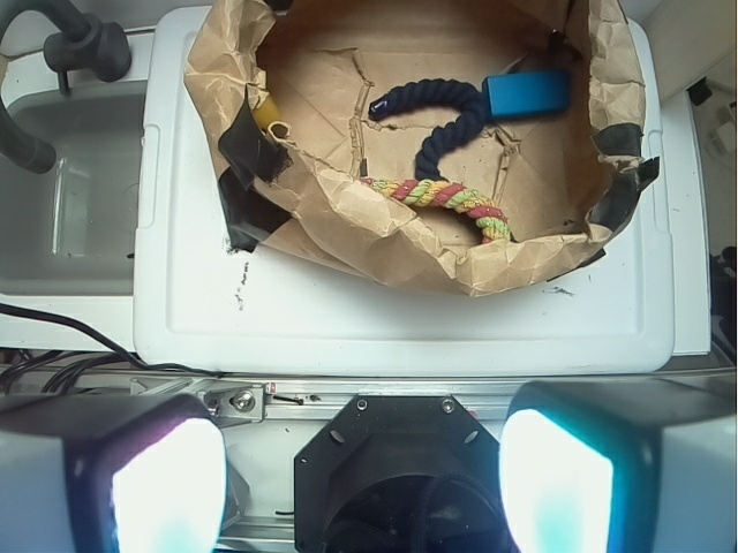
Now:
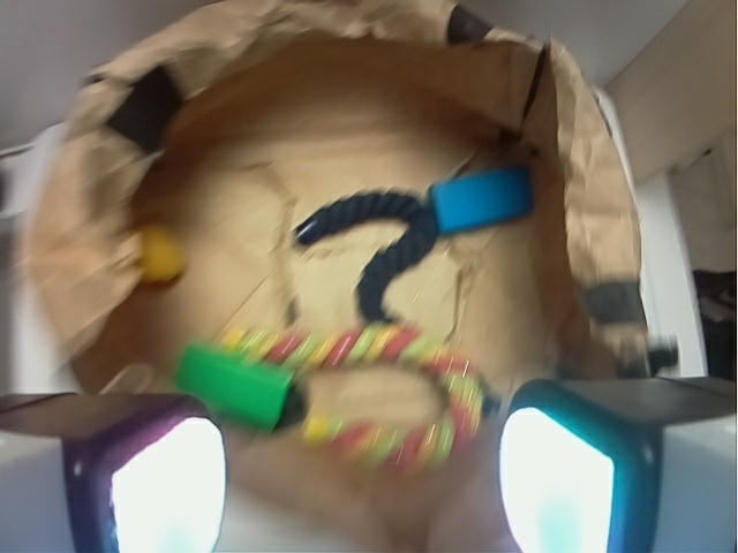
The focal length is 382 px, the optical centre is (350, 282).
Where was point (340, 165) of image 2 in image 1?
[412, 58]
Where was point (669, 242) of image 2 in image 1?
[686, 154]
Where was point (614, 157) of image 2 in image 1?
[628, 39]
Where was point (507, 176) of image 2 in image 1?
[551, 78]
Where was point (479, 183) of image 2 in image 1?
[526, 80]
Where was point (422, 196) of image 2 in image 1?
[478, 88]
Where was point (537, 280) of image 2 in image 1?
[567, 167]
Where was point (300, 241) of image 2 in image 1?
[374, 115]
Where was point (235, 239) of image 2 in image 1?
[322, 108]
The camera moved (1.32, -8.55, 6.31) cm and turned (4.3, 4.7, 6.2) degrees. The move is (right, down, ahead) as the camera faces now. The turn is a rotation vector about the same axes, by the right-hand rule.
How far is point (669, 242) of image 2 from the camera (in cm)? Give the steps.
Same point in image 1: (686, 154)
Lens distortion: too large to triangulate
Depth by eye ~ 26.4 cm
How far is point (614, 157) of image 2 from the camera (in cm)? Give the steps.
Same point in image 1: (628, 39)
Lens distortion: too large to triangulate
Depth by eye ~ 15.9 cm
